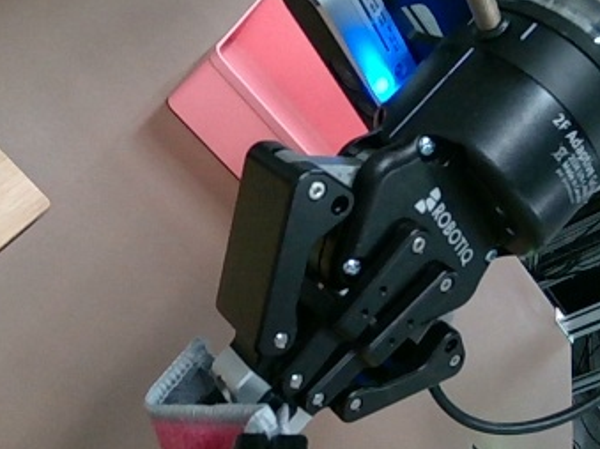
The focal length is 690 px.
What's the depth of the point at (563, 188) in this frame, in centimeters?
23.9 centimeters
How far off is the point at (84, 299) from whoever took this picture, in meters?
0.590 meters
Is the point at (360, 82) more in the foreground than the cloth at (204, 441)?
no
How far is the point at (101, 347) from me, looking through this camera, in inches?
23.0 inches
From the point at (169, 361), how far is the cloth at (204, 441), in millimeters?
460 millimeters
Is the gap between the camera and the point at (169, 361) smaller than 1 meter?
yes
